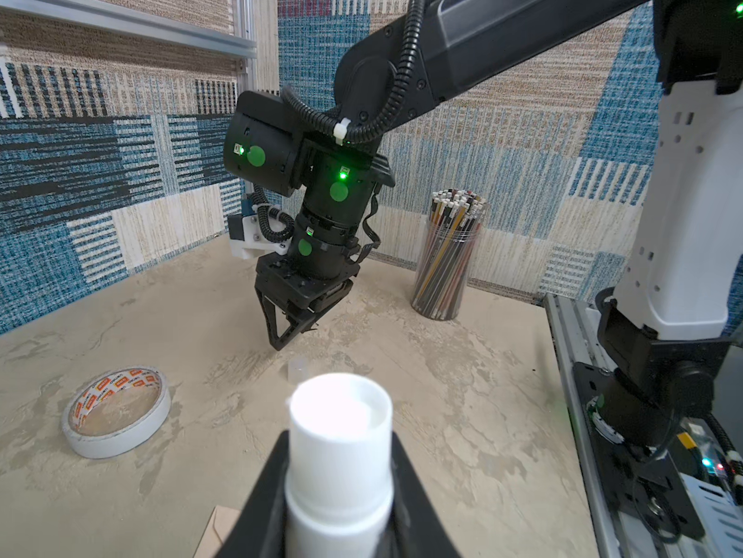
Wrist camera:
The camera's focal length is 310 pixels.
[request] What's the depth to the tape roll in centimeters?
[reply] 33.6
[request] What is the direct line distance between the white tube near x=340, y=464 and the pencil cup near x=449, y=256 in centimeters?
[reply] 45.4
[request] I'm curious how wide the pencil cup is. I need it in centimeters.
[reply] 7.3
